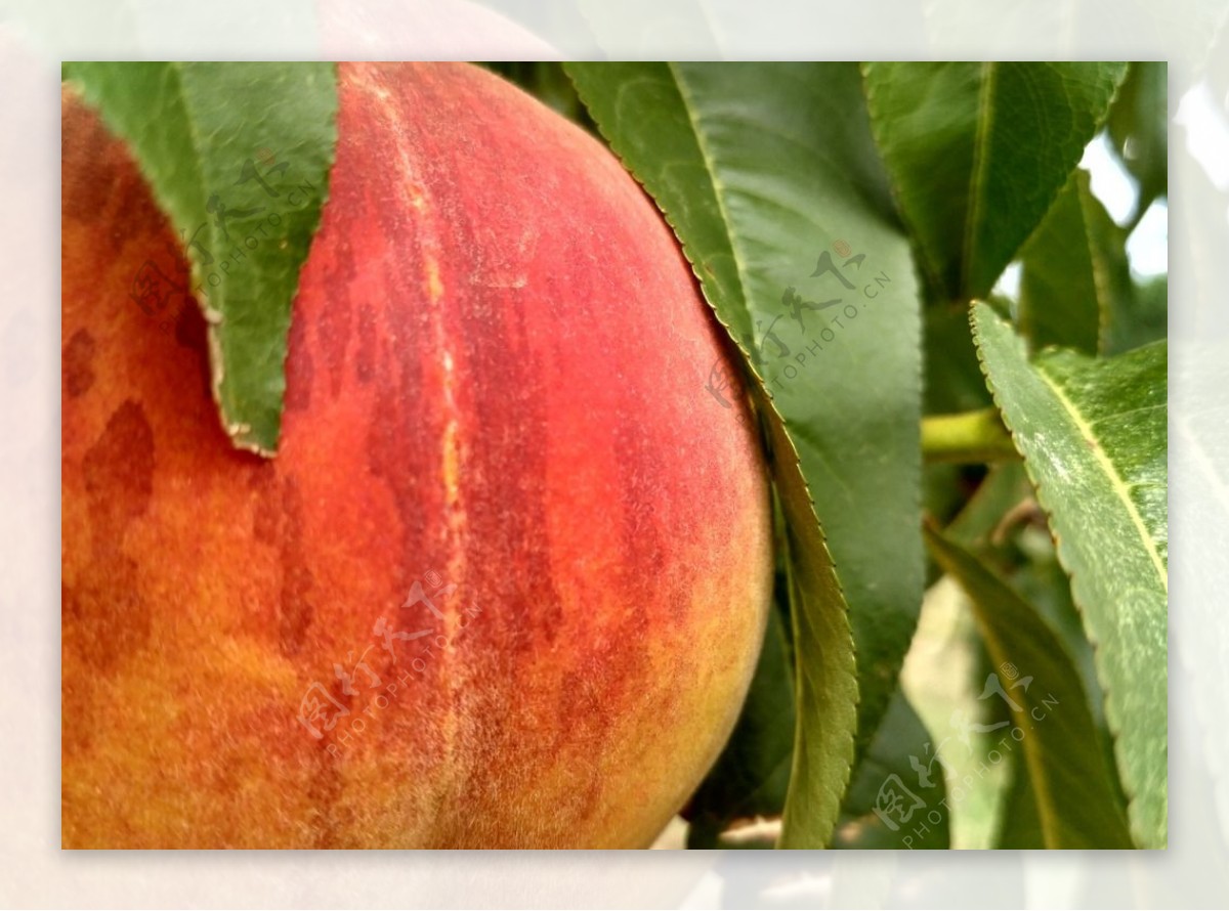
depth of the peach at x=406, y=506
I need it in m. Format: JSON
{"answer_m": 0.162}

Not the length, the width: how wide is the peach at x=406, y=506? I need it in m. Format: JSON
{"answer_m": 0.066}

Guess how far the green leaf at x=807, y=358 is from the lens. I need it in m. Format: JSON
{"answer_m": 0.199}

